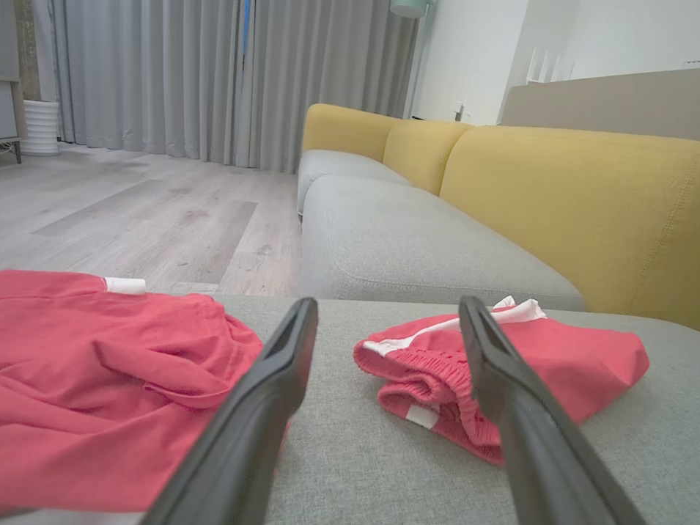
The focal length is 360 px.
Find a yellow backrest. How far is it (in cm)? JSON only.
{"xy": [638, 211], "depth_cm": 71.6}
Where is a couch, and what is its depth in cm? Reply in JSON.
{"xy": [588, 221], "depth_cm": 82.5}
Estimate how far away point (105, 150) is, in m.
2.855
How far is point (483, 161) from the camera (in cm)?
133.3
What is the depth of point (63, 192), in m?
1.745
